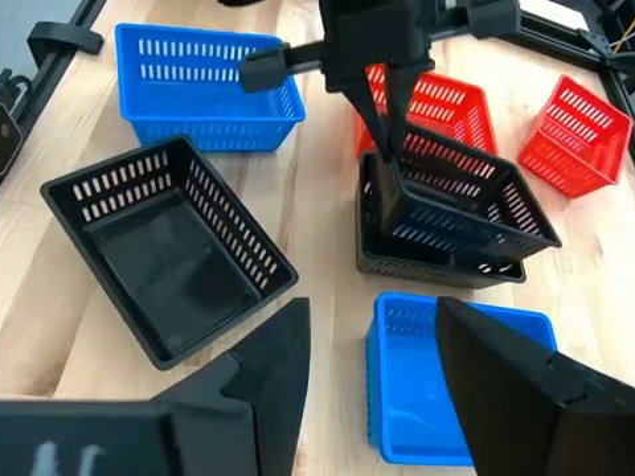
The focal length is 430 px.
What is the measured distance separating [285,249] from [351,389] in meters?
0.130

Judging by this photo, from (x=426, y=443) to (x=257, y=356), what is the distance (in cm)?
30.1

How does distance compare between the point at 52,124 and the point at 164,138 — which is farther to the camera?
the point at 52,124

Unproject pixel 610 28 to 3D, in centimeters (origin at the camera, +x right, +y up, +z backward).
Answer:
(194.9, 139.5, -277.2)

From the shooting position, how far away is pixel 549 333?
33.3 cm

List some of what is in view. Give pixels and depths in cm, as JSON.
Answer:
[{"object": "tilted black basket", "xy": [468, 198], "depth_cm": 42.8}]

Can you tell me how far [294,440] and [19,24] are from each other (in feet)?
6.035

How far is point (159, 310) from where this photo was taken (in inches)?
12.81

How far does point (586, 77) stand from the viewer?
0.681 m

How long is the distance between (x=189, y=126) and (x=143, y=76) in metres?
0.109

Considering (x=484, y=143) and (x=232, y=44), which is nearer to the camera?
(x=232, y=44)

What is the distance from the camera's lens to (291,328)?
0.085m

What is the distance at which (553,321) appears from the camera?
420mm

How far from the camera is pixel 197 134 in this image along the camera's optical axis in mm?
373

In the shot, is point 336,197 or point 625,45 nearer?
point 336,197

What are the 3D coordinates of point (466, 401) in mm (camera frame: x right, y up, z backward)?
(31, -33, -87)

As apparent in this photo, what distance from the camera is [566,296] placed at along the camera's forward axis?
17.30 inches

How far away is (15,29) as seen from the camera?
1.442 meters
